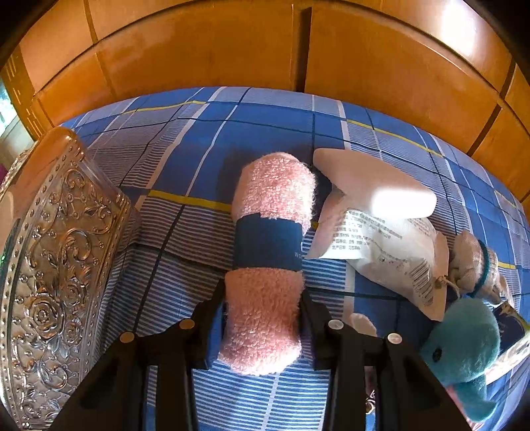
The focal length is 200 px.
Set the gripper width for the pink rolled towel: how wide is it, in metres?
Answer:
0.037
Does the blue plaid cloth or the pink rolled towel sit farther from the camera?
Answer:
blue plaid cloth
So how far away from us is the white packet in this picture, in metres?
Answer:
0.108
